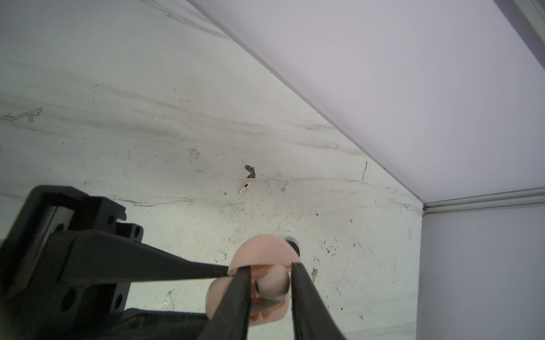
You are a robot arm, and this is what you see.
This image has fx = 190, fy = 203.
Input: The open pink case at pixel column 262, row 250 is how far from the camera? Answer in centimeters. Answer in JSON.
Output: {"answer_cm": 10}
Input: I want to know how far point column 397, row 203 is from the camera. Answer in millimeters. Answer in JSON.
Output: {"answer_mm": 612}
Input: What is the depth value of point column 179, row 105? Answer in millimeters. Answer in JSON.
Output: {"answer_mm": 403}
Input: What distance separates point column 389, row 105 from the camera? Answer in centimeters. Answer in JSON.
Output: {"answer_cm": 49}
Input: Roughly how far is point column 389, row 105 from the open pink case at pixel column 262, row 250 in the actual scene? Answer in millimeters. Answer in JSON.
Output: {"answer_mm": 538}
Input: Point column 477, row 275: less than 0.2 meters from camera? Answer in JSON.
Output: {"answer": false}
